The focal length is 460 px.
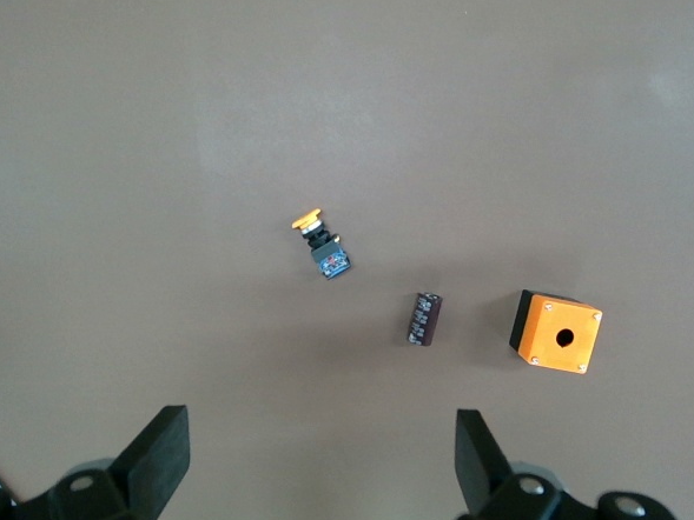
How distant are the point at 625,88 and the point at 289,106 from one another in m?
0.404

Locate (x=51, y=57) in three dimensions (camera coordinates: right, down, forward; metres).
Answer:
(-0.342, -0.235, 0.526)

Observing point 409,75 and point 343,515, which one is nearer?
point 409,75

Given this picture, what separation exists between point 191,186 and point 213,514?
17.35 inches

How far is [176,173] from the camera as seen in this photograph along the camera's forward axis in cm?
54.8

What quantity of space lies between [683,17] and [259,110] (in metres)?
0.513

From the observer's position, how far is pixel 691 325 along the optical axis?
1.913 ft

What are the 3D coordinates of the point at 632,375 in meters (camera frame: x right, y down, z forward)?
(0.378, 0.154, 0.593)

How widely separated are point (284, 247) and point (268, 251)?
0.021 m

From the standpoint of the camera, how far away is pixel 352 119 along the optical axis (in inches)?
21.23

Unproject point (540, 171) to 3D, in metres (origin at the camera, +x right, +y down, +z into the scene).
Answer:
(0.237, -0.109, 0.550)

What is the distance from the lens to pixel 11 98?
53.3 cm

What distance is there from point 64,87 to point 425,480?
670 mm

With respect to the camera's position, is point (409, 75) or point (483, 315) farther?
point (483, 315)

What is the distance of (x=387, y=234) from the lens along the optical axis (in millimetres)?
562

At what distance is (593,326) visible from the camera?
51.6 cm

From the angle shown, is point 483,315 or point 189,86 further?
point 483,315

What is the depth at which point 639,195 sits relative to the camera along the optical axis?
1.824 ft

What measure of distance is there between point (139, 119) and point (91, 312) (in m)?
0.247

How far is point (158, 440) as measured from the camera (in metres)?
0.129

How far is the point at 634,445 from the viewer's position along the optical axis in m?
0.609
